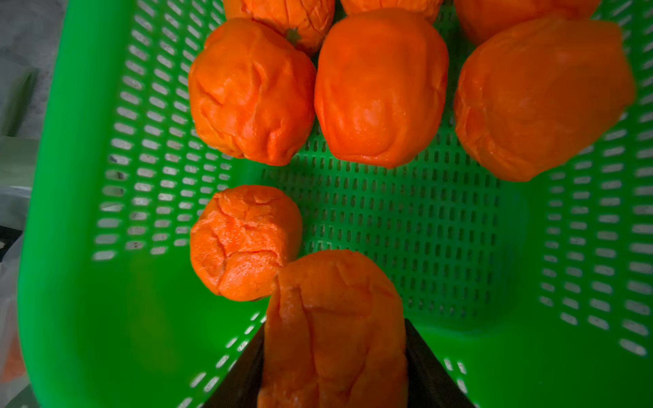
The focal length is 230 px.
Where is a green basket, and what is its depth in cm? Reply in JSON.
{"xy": [518, 268], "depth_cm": 14.1}
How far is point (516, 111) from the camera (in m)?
0.099
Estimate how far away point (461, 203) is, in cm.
15.2
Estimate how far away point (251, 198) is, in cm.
12.9
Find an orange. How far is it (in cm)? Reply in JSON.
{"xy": [384, 57], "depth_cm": 10.0}
